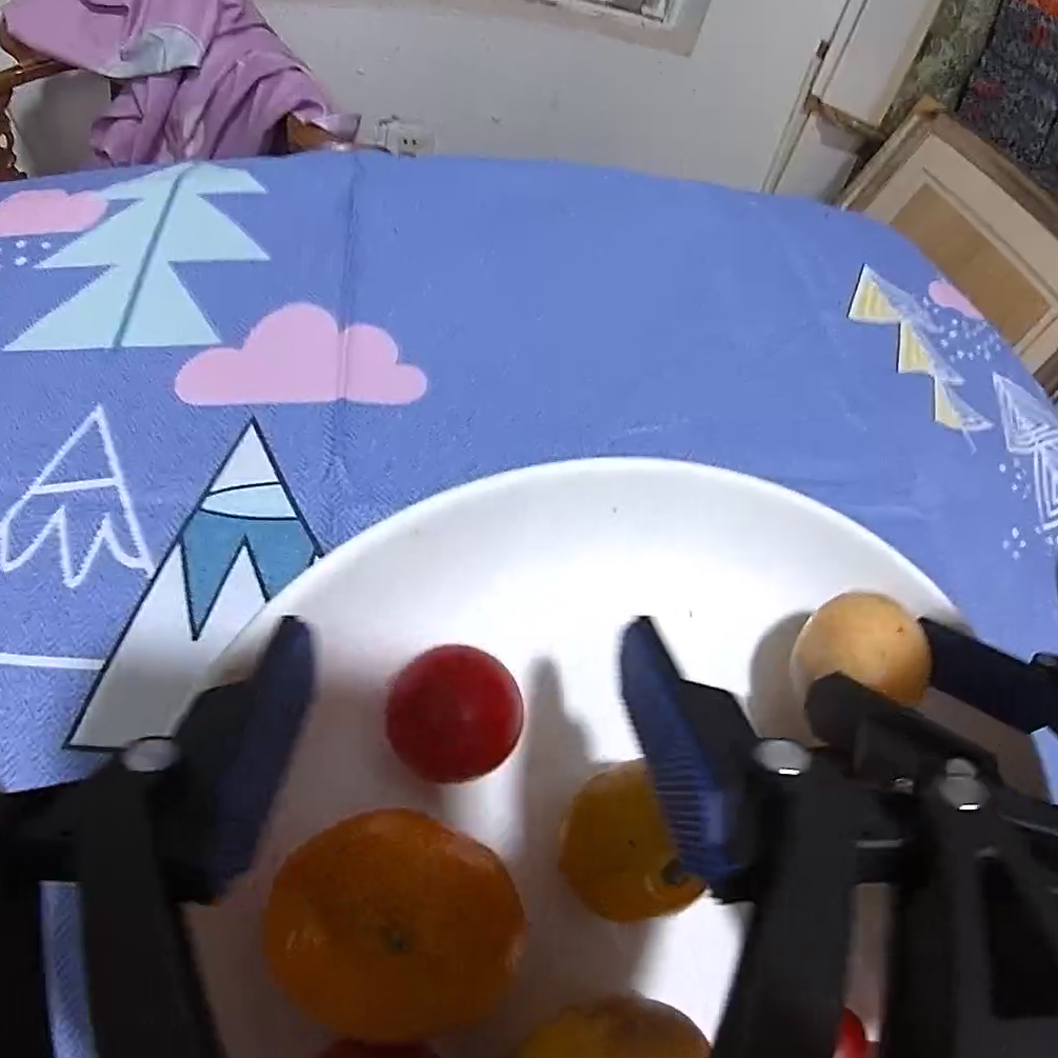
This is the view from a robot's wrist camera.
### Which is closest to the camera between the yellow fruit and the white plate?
It looks like the yellow fruit is nearer.

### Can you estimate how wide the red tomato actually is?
Approximately 28 mm.

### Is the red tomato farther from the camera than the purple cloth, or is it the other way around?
Farther: the purple cloth

